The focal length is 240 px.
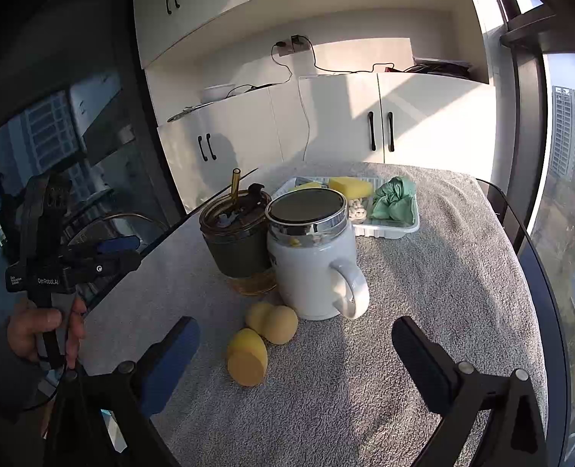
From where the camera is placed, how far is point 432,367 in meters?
0.06

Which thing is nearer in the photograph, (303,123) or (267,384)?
(267,384)

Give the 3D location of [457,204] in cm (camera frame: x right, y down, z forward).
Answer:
(34.2, -6.6, 37.9)

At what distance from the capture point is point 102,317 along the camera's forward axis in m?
0.29

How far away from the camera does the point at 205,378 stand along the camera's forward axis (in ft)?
0.64

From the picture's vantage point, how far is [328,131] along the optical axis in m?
0.73

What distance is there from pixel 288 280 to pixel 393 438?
17.3 cm

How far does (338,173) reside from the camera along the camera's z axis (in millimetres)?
601

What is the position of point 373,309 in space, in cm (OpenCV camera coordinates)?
(9.4, 8.2, 23.5)

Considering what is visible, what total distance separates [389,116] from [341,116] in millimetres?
154

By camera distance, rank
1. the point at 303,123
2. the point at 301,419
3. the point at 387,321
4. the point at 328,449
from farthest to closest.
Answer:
the point at 303,123 → the point at 387,321 → the point at 301,419 → the point at 328,449

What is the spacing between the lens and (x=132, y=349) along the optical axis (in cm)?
23.3

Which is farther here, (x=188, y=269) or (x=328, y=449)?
(x=188, y=269)

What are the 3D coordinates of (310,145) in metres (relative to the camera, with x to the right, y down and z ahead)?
(0.081, -0.315, 0.793)

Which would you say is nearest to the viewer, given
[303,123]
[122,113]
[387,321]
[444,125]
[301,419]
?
[301,419]

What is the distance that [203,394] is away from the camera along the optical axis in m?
0.18

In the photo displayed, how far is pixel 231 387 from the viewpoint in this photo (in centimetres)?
18.5

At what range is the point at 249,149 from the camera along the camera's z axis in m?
0.92

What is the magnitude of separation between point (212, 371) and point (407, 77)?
31.71 inches

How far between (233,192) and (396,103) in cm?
61.9

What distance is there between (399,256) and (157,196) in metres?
1.37

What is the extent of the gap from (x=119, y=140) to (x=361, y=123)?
165.5cm
